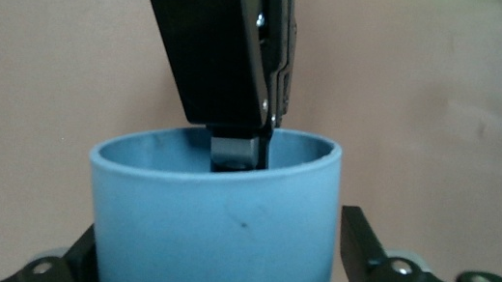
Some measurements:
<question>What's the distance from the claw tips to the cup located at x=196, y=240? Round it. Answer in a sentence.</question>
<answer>The fingertips are 3 in from the cup located at x=196, y=240.</answer>
